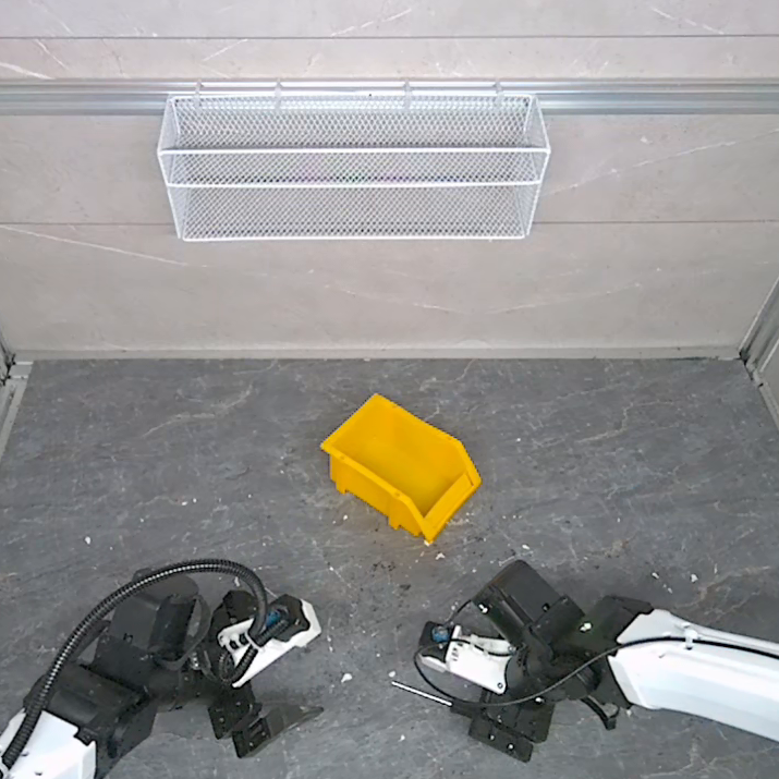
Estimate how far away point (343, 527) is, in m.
1.037
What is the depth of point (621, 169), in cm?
103.1
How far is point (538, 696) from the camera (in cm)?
74.6
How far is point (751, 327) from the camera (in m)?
1.242
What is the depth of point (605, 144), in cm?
100.2
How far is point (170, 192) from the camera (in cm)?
90.8
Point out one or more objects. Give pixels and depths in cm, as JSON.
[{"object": "yellow plastic bin", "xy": [387, 457], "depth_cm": 109.3}, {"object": "white wire mesh basket", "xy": [211, 147], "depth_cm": 94.2}]
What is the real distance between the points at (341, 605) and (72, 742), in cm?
45.6
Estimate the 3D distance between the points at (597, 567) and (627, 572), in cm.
3.8
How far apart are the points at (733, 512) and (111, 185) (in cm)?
93.0
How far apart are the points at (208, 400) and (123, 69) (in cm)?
46.2
